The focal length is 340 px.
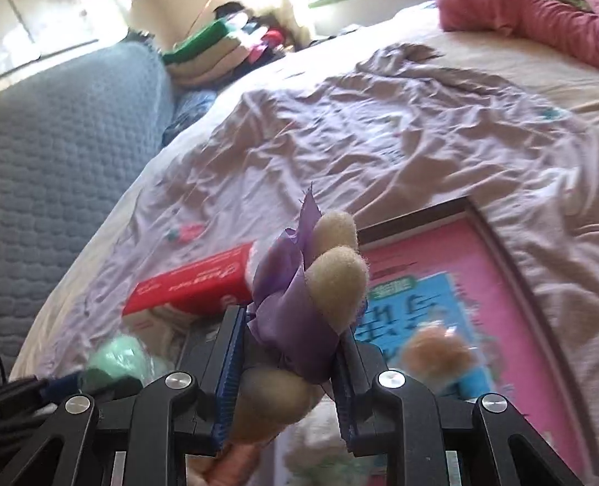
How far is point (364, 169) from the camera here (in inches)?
19.74

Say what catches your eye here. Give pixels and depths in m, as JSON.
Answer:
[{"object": "purple bow", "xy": [288, 307], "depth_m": 0.095}, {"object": "cream plush bunny", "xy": [336, 277], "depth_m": 0.089}]

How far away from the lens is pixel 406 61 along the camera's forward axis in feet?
2.519

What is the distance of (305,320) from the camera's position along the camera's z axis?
0.091 meters

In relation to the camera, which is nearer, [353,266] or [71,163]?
[353,266]

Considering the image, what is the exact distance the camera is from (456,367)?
0.692ft

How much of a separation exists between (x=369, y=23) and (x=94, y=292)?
2867 millimetres

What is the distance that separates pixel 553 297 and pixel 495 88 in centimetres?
48.2

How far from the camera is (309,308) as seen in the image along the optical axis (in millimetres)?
90

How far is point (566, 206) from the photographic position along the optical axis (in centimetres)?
27.7

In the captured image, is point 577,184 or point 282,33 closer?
point 577,184

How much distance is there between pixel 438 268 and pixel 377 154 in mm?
274

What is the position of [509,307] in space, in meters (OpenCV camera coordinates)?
(0.182, 0.058, 0.252)

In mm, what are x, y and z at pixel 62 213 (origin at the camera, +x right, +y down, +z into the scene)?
(-680, -77, 805)

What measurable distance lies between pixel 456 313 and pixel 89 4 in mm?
2360

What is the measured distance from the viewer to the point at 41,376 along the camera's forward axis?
1.444ft

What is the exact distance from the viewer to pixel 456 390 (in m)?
0.225

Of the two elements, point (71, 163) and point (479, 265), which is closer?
point (479, 265)
